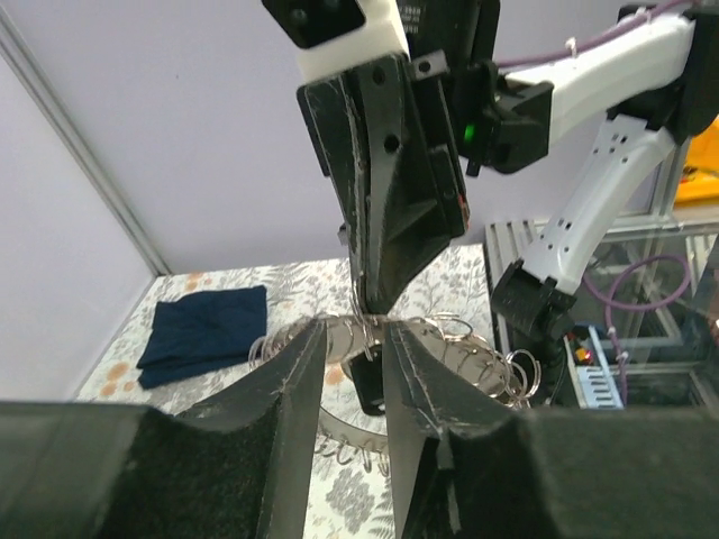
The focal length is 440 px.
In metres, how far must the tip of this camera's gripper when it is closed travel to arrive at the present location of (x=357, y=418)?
0.477

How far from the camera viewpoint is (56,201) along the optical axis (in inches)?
30.64

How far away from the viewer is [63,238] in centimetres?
78.4

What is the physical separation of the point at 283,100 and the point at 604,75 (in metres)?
0.515

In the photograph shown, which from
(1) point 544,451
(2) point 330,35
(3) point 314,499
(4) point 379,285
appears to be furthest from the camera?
(3) point 314,499

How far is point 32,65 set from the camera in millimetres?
732

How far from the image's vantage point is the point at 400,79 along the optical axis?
7.93 inches

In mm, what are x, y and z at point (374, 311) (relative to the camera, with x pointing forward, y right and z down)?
(185, 5, 15)

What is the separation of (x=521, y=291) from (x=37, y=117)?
33.35 inches

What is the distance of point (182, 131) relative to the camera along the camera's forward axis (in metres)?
0.790

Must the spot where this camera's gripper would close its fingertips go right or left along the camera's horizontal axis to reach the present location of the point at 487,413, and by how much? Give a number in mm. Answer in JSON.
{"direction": "right", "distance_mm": 25}

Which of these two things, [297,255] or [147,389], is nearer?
[147,389]

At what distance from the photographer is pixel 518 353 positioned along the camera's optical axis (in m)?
0.577

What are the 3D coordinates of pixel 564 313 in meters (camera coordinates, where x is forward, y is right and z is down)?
(0.497, 0.231, 0.044)

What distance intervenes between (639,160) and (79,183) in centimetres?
91.2

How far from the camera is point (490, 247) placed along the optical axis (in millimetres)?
801

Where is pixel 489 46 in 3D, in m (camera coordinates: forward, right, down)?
(0.299, 0.088, -0.158)

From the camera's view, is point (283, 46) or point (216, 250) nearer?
point (283, 46)

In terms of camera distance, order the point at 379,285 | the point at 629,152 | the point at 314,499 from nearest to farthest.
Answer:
the point at 379,285, the point at 629,152, the point at 314,499

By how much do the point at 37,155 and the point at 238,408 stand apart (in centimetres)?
89.7

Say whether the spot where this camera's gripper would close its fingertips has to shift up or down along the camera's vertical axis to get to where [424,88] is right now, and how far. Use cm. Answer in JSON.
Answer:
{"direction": "up", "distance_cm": 11.5}

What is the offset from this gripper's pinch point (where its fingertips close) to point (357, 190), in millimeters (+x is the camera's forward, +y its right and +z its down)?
(54, 2, -58)

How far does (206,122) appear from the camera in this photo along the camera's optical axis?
0.773 metres

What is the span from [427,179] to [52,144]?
830mm

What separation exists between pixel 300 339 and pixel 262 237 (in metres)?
0.835

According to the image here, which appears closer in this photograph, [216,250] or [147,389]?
[147,389]

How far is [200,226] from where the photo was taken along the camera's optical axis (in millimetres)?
927
